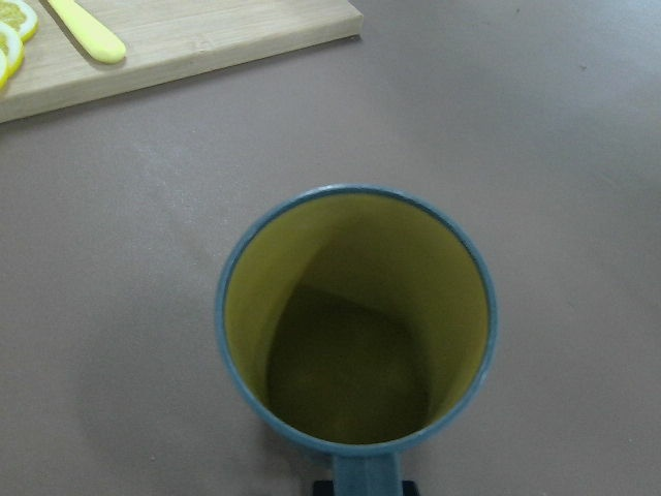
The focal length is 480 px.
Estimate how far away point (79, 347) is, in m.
0.22
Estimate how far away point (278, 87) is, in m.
0.35
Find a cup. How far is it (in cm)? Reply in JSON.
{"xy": [349, 377], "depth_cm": 22.4}
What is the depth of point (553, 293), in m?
0.29
